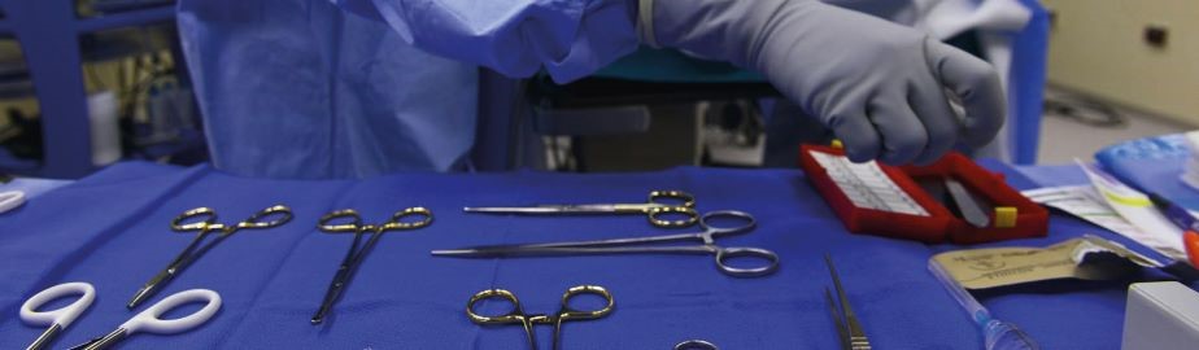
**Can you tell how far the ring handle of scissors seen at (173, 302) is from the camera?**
19.3 in from the camera.

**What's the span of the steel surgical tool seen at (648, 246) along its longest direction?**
Looks like 7.4 in.

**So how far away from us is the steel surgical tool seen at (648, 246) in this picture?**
Depth: 21.8 in.

